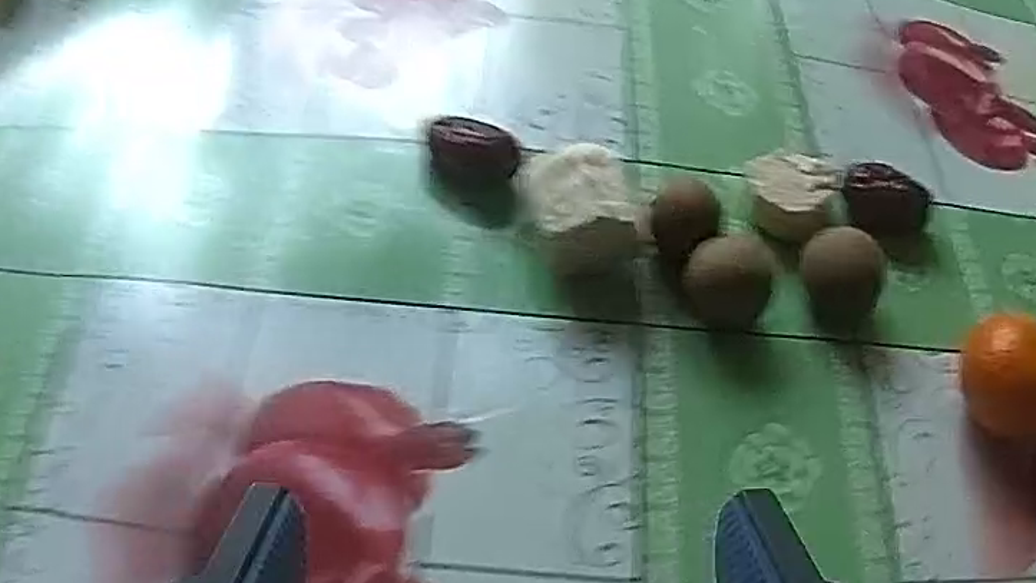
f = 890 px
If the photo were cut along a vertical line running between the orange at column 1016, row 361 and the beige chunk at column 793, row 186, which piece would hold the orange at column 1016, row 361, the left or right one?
Right.
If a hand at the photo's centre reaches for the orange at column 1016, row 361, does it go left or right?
Right.
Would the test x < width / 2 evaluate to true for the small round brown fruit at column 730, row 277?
No.
